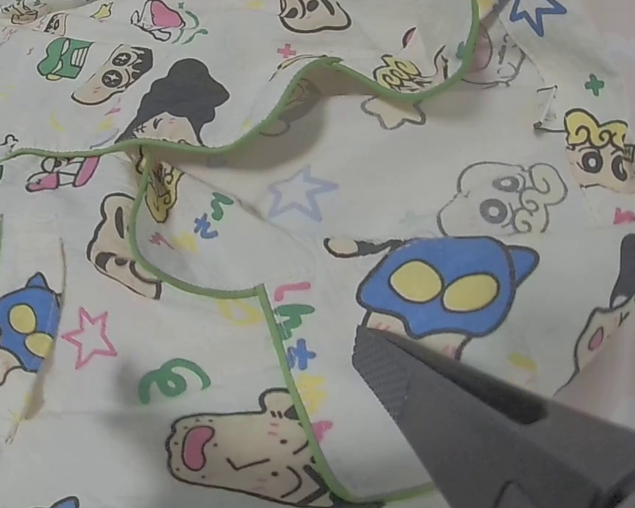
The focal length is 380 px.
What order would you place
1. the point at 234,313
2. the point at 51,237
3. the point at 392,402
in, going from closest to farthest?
the point at 392,402, the point at 234,313, the point at 51,237

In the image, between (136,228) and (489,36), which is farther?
(489,36)

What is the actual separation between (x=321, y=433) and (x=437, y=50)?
0.439ft

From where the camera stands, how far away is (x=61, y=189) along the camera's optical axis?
14.6cm

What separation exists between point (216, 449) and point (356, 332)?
0.05 m

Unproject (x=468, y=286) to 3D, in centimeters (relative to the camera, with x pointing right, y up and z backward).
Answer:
(4.1, -1.0, -11.0)

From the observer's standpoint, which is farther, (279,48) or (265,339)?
(279,48)

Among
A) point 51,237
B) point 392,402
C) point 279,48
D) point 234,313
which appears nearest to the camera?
point 392,402

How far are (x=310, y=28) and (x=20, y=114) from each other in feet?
0.59

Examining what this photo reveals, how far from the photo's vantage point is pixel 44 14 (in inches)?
8.87

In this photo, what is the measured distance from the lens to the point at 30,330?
0.12m

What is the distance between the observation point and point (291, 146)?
143mm

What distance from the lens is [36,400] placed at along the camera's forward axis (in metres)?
0.11

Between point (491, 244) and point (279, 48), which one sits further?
point (279, 48)

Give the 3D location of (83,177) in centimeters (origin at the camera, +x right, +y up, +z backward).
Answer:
(-10.3, 3.1, -14.6)

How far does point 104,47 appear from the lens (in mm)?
176

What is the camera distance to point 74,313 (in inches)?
4.80

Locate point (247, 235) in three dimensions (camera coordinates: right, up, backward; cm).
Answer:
(-2.2, 0.6, -12.4)

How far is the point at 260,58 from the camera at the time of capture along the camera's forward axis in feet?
0.51

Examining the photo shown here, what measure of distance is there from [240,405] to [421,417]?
0.163 feet

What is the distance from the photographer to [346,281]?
115 mm

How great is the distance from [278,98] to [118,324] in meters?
0.10

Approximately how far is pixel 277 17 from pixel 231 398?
161mm
